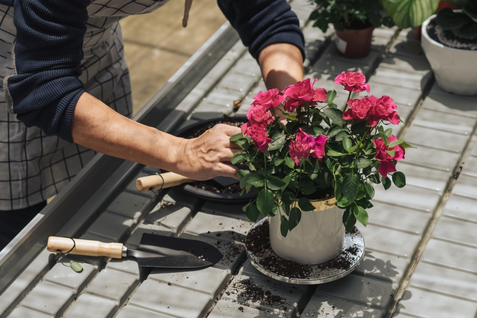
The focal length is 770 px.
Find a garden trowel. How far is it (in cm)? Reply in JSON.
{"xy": [145, 251], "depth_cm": 126.8}
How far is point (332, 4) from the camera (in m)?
1.72
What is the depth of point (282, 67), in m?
1.42
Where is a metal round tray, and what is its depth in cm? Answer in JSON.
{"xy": [318, 269], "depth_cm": 120.6}
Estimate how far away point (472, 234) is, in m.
1.29
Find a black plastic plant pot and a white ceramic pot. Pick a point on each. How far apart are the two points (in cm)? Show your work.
Black plastic plant pot: at (206, 193), depth ≈ 134.7 cm
White ceramic pot: at (311, 235), depth ≈ 118.3 cm
Gap across the image ≈ 17.8 cm
Depth gap = 134.7 - 118.3 = 16.4 cm
Total distance = √(gap across the image² + depth gap²) = √(17.8² + 16.4²) = 24.2 cm
